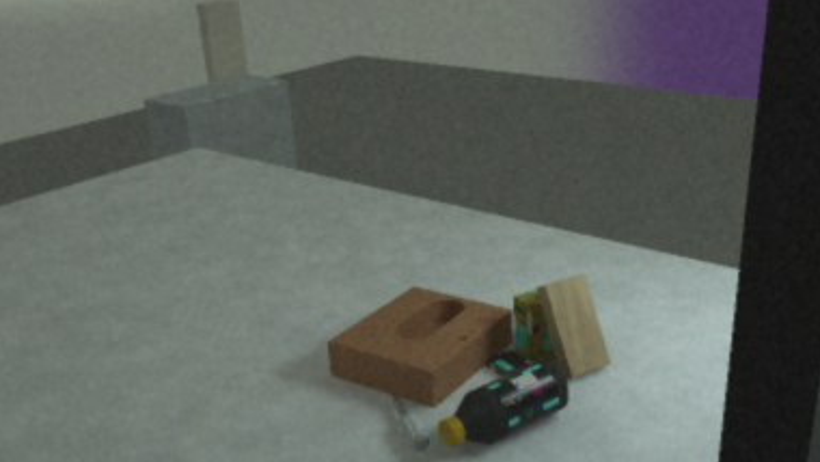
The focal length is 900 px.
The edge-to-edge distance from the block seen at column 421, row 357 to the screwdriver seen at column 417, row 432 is 1.5 cm.
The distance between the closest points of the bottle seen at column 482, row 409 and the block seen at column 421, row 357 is 5.6 cm.
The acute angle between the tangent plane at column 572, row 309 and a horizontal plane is 62 degrees.
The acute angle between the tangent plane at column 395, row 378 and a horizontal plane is 90 degrees.
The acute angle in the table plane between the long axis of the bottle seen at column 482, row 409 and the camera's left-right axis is 35 degrees.
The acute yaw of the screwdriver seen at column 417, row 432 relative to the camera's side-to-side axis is 73 degrees.
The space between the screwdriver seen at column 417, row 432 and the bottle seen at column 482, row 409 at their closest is 1.5 cm.
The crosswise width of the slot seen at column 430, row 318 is 5.0 cm.
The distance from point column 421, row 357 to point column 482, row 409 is 13.9 cm.
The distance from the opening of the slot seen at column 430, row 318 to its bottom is 3.1 cm.
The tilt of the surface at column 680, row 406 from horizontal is 0 degrees.
